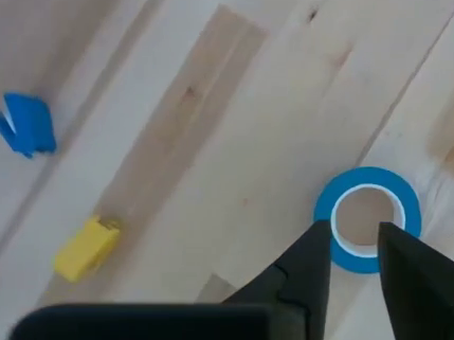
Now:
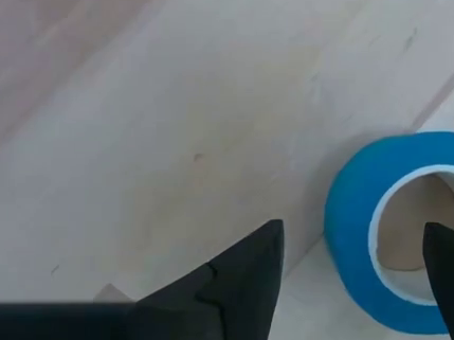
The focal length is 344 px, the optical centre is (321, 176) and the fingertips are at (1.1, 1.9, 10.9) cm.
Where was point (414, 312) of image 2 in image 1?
[355, 261]
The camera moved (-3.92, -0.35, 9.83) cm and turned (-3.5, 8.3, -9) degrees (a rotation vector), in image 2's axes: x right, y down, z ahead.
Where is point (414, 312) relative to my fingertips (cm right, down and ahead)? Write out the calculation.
In image 1: (355, 261)
Lens distortion: small
With the camera's turn undone = (355, 261) rotated by (3.5, -8.3, 9) degrees = (293, 239)
Disparity in x = 293 - 414 = -121 px
Pixels from centre = 293 - 321 = -28 px
Depth = (focal length · move right - pixels from centre · move ahead) / disparity = (344 · (-3.92) - (-28) · 9.83) / (-121) = (-1348.48 - (-275.24)) / (-121) = -1073.24 / (-121) = 8.9 cm
Right of the camera = (x - centre x) · depth / focal length = (414 - 321) · 8.9 / 344 = 2.4 cm
Down from the camera = (y - centre y) · depth / focal length = (312 - 176) · 8.9 / 344 = 3.5 cm
Offset = (right, down, depth) - fingertips = (2.4, 3.5, 8.9) - (1.1, 1.9, 10.9) = (1.3, 1.6, -2.0) cm
Between the fingers? yes
